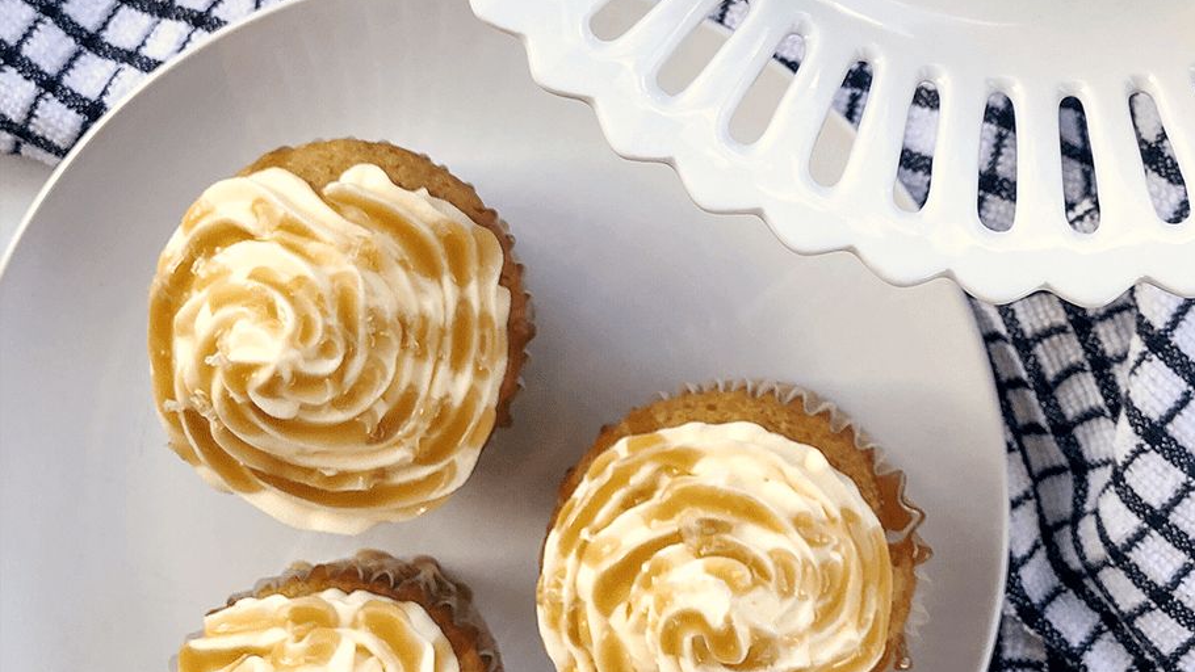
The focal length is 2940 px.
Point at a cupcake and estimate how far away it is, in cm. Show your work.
Position in the image: (335, 334)
Endpoints: (267, 511), (409, 152)
Span in pixels = √((409 − 267)² + (511 − 152)²) = 386 px
True span ≈ 6.7 cm
Distance = focal length × true span / span in pixels = 2940 × 6.7 / 386 = 51.0 cm
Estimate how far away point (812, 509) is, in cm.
49.6
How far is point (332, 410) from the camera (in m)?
0.504
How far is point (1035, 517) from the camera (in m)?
0.551
